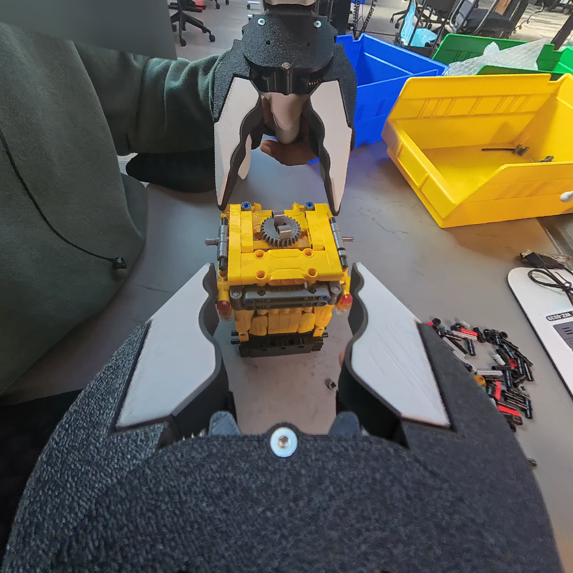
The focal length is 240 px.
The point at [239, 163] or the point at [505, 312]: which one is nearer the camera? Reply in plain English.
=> The point at [239, 163] is in front.
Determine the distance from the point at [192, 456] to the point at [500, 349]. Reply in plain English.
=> Around 29.9 cm.
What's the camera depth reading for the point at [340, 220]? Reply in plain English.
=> Around 33.3 cm.
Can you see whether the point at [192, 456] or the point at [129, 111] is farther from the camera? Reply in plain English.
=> The point at [129, 111] lies farther out.
